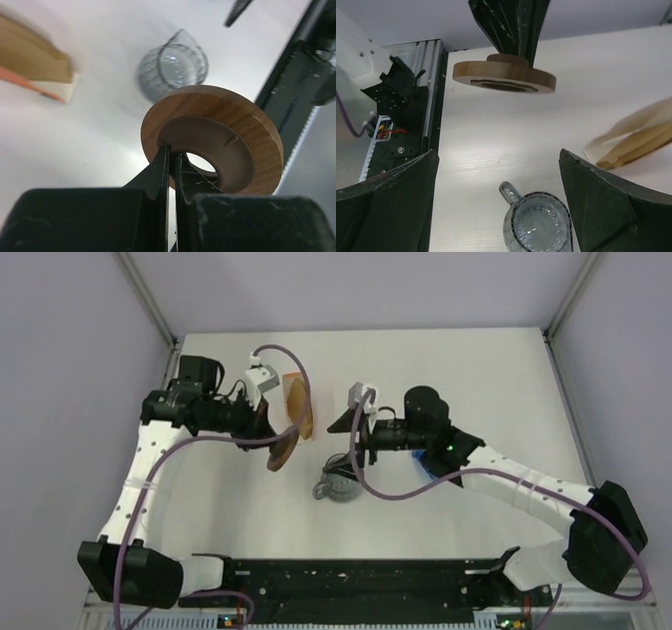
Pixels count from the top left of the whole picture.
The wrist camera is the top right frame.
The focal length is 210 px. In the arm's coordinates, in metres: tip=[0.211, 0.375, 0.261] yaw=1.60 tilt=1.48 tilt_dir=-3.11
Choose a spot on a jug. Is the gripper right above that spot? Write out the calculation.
Jug: at (538, 226)
Spot straight below the gripper: (505, 221)
Offset right in the image: about 0.055 m
Offset up in the image: about -0.010 m
Image right, in the arm's axes = (cos(yaw), sin(yaw)) = (cos(1.60), sin(1.60)) = (-0.029, 1.000)
Image up, in the arm's axes = (-sin(yaw), cos(yaw)) = (-1.000, -0.029)
Move = offset right * image right + offset up * image up = 0.055 * (-0.029, 1.000) + (-0.010) * (-1.000, -0.029) = (0.008, 0.055) m
Target = tip + move = (0.211, 0.375) + (0.008, 0.055) = (0.219, 0.430) m
Distance to move = sqrt(0.008^2 + 0.055^2) = 0.056 m
Lined up (within 0.02 m)? 0.056 >= 0.02, so no
